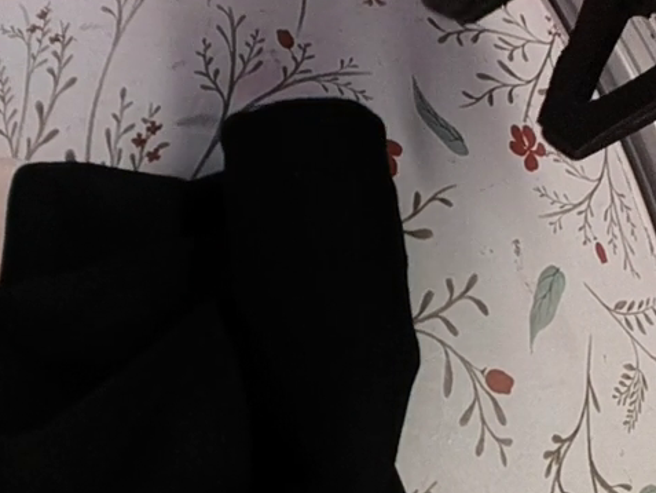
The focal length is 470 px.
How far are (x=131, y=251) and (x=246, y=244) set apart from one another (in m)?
0.031

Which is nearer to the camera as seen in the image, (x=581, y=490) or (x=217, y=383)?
(x=217, y=383)

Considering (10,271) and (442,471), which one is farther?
(442,471)

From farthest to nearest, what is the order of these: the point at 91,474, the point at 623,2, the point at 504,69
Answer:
1. the point at 504,69
2. the point at 623,2
3. the point at 91,474

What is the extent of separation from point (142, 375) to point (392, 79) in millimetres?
119

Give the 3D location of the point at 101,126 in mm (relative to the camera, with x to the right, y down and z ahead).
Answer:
(-63, -33, 116)

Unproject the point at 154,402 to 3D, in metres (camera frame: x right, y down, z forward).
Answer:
(-0.034, 0.031, 0.085)

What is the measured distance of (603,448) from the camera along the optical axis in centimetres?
13.2

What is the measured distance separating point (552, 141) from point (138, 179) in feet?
0.349

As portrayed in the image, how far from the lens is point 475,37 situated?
170 millimetres

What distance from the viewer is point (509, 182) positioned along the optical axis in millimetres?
151

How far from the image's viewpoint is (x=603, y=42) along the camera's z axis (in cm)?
11.1

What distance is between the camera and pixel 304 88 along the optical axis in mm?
138

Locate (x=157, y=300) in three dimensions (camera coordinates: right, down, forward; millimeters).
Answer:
(-36, 12, 95)

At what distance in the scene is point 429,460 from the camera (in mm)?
115

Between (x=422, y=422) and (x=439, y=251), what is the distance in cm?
4.9

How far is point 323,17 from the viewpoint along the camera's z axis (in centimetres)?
15.0

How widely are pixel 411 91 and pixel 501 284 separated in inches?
2.75

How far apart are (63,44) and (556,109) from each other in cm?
14.6

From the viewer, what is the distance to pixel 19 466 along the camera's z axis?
6.8 cm

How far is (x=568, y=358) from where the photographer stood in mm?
138

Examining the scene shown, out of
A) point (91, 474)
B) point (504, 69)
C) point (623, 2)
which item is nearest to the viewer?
point (91, 474)
